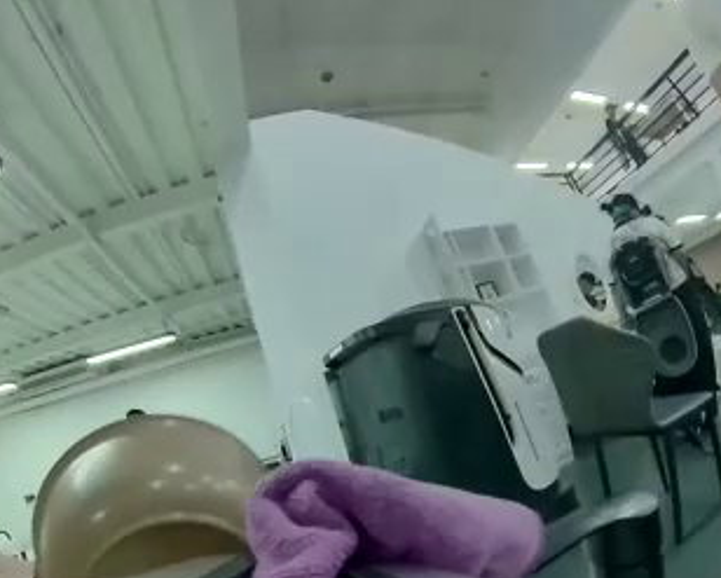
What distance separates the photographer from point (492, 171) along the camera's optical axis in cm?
304.8

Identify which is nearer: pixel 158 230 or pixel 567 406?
pixel 567 406

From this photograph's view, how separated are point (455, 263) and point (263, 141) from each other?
1631mm

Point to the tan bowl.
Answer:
(129, 492)

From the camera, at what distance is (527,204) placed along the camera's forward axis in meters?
2.949

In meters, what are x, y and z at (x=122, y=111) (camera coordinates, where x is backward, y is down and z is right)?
(-1.481, -0.946, -1.105)

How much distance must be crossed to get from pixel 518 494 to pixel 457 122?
217.08 inches

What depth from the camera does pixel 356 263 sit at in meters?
2.304

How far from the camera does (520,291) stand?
246.5cm

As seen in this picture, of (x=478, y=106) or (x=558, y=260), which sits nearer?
(x=558, y=260)

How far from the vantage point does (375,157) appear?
2793mm

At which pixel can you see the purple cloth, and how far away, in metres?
(371, 525), 0.088 metres

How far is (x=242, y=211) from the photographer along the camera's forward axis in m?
1.677

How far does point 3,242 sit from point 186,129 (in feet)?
4.747

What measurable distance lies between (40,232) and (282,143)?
1.813m

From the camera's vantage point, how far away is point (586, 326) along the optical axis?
0.983 m

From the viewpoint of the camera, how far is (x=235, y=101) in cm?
149.7

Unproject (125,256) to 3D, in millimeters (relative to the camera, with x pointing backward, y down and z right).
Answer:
(-2403, -336, -1790)

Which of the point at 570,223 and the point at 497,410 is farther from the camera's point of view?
the point at 570,223
